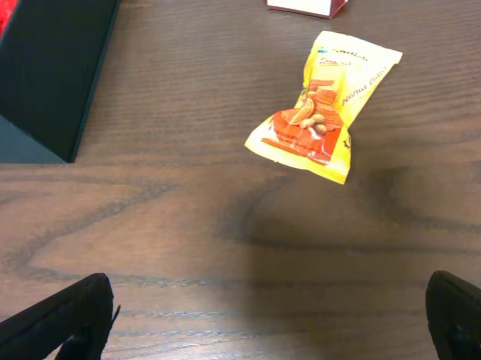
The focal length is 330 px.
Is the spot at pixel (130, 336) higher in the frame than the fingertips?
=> no
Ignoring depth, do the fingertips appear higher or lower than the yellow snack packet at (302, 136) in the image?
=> lower
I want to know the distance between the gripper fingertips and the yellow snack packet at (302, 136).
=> 4.7 inches
